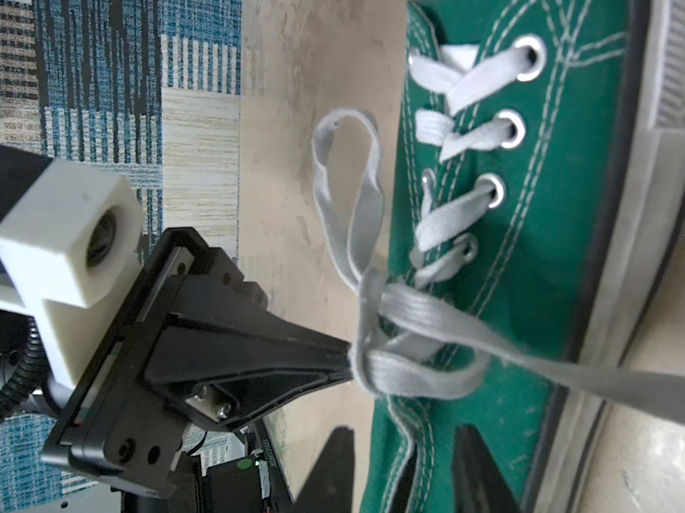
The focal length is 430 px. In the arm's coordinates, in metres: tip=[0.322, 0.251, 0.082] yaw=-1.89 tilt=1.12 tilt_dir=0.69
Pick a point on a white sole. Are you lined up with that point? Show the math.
White sole: at (681, 68)
Where the gripper would land if lowered straight down: (516, 417)
Gap right in the image: about 0.038 m
Gap up in the image: about 0.078 m
Image right, in the arm's axes = (cos(yaw), sin(yaw)) = (cos(-1.89), sin(-1.89)) = (-0.314, -0.949)
Image up, in the arm's axes = (-sin(yaw), cos(yaw)) = (0.949, -0.314)
Move = gap right * image right + gap up * image up = 0.038 * (-0.314, -0.949) + 0.078 * (0.949, -0.314) = (0.062, -0.061) m
New position = tip + move = (0.322, 0.251) + (0.062, -0.061) = (0.384, 0.190) m
Distance to move = sqrt(0.062^2 + (-0.061)^2) = 0.087 m
Lined up (within 0.02 m)? 0.087 >= 0.02, so no
